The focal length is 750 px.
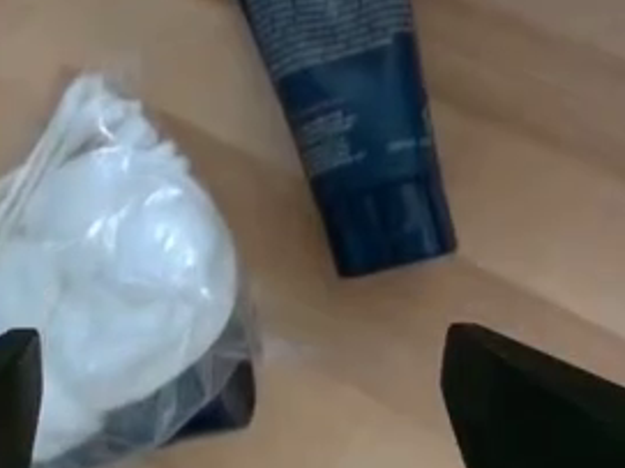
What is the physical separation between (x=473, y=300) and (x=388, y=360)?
2.7 centimetres

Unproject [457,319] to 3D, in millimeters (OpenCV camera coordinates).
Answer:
(36, 22, 202)

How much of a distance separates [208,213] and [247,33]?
0.050 metres

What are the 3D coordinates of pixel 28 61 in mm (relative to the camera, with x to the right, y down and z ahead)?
(-77, -47, 195)

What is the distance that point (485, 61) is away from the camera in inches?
7.62

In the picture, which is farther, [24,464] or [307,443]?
[307,443]

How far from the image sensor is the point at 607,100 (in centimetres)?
19.4

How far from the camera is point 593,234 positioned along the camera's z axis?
0.651 feet

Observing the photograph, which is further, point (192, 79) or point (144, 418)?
point (192, 79)

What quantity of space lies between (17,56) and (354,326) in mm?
116

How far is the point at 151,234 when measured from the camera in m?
0.169

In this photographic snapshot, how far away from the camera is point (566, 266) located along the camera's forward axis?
0.200 m

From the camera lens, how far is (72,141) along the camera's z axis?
0.178 m

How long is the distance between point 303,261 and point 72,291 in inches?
2.44

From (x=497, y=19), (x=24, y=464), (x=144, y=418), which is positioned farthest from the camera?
(x=497, y=19)

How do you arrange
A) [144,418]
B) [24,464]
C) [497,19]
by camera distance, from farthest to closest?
1. [497,19]
2. [144,418]
3. [24,464]

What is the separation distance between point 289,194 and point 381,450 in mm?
73

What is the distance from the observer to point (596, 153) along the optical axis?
19.6cm

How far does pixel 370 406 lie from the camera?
206mm

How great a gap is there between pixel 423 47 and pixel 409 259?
55 mm

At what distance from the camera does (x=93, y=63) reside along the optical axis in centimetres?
19.5

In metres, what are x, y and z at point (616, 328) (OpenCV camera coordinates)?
(0.074, 0.024, 0.202)

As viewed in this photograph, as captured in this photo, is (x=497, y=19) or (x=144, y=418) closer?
(x=144, y=418)
